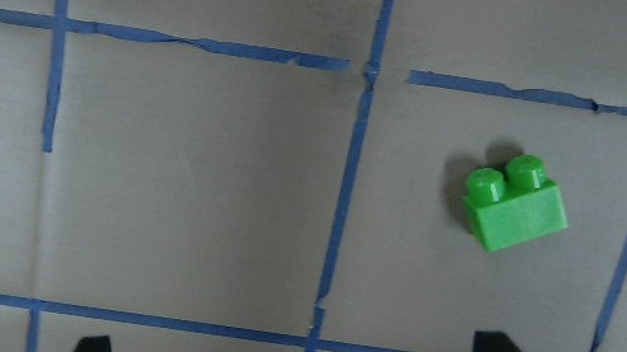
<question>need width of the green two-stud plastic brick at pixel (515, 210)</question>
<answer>0.067 m</answer>
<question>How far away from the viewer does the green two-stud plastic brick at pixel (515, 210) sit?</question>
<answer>0.437 m</answer>
